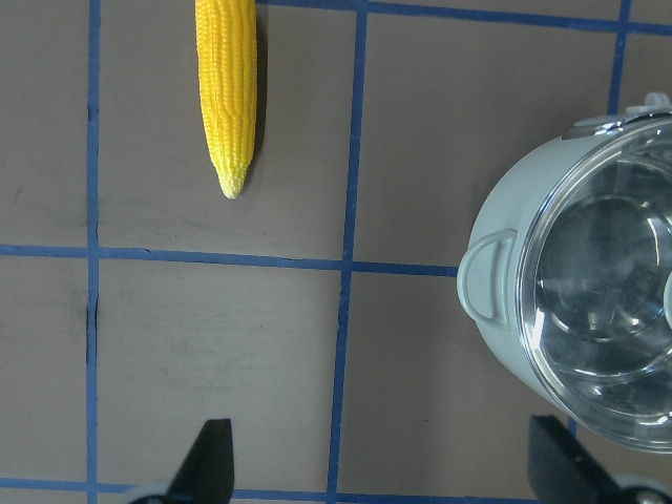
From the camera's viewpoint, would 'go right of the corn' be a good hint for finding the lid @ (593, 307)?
yes

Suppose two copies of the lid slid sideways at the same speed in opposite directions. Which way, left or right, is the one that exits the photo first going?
right

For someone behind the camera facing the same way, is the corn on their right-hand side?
no

